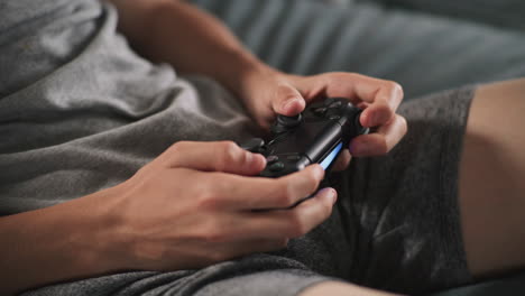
Range to the spot at column 515, row 186? Reply in plain English.
The distance between the lens and the spot at column 515, row 186 is 64.7 centimetres.
Estimate how far from the lens the black game controller is. Reply in plain English.
The camera sees the black game controller at a depth of 60.4 centimetres.
Straight-line distance, the black game controller near column 309, row 137 to the spot at column 504, row 221? Reply in plain English.
Between the black game controller near column 309, row 137 and the spot at column 504, row 221, the distance is 18.9 centimetres.
